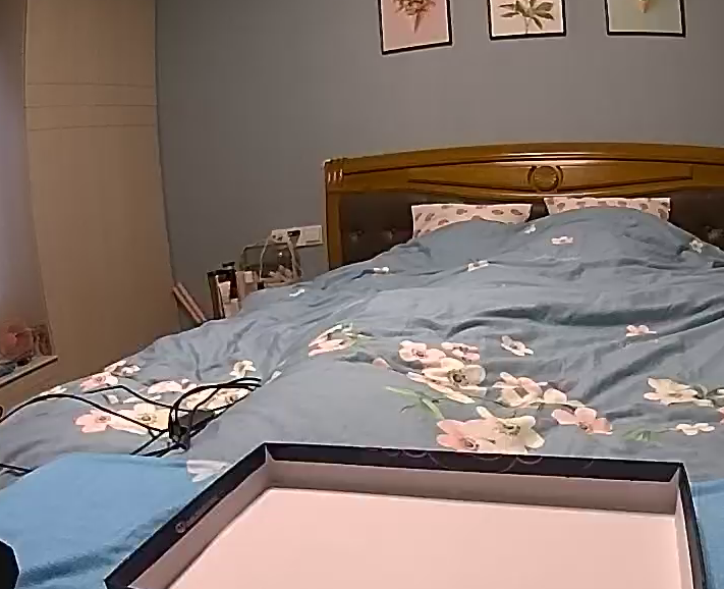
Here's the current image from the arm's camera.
Give me the range from the camera to the spot at column 421, row 48. Round it. Answer: 2.4 meters
Give me the range from the camera to the spot at column 607, row 222. Round it. Answer: 1.9 meters
Give me the range from the camera to the spot at column 470, row 336. Round it. Answer: 1.0 meters
Give me the range from the camera to the spot at column 541, row 88. Round it. Answer: 2.3 meters
Give me the range from the camera to the spot at column 122, row 396. Round it. Answer: 1.0 meters
Give me the range from the camera to the spot at column 208, row 146. Round it. Answer: 2.9 meters
